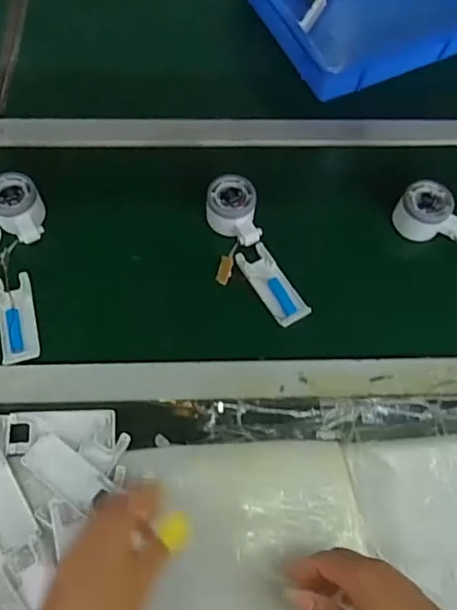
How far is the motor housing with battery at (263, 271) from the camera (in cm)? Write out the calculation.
Opposite edges: (215, 178), (286, 327)
Real size: about 19.6 cm
Apparent size = sqrt((286 - 215)^2 + (327 - 178)^2) = 165 px
Focal length: about 520 px
Depth = focal length * real size / apparent size = 520 * 19.6 / 165 = 61.8 cm
